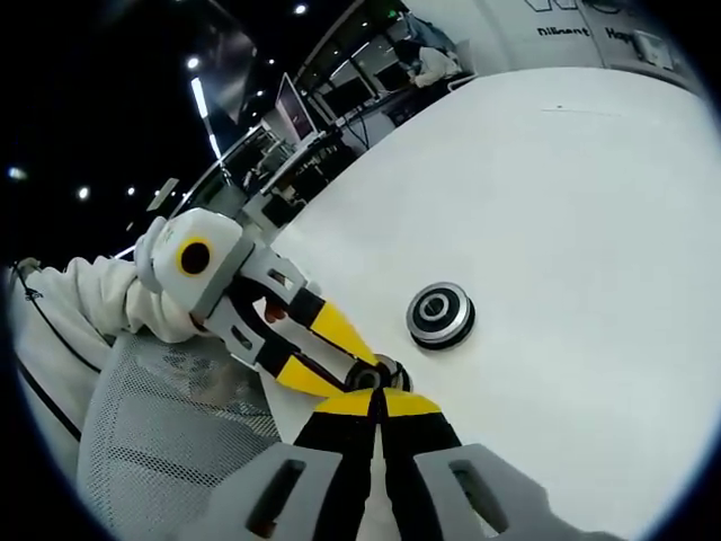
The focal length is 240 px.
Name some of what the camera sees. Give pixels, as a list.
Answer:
- rubber ring (363, 375)

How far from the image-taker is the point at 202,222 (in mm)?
124

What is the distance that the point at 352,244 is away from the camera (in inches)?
11.51

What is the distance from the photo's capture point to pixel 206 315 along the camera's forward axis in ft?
0.499

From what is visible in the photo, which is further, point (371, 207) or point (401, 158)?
point (401, 158)

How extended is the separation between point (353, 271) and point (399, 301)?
0.082 metres

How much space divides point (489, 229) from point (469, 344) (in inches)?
3.93

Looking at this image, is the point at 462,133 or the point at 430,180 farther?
the point at 462,133

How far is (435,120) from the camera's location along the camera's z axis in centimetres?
47.9

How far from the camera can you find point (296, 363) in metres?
0.132

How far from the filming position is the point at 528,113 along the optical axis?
10.34 inches

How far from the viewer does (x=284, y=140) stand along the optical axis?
340.7 cm

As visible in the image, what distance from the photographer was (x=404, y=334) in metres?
0.164

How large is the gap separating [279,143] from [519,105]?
406.0cm

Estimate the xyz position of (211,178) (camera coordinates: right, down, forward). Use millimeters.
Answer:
(-3066, -1894, 3549)

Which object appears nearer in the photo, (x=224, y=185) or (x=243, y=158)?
(x=243, y=158)

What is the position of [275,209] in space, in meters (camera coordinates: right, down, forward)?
(-1.480, -1.057, 3.391)

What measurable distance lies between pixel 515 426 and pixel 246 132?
5.016 meters
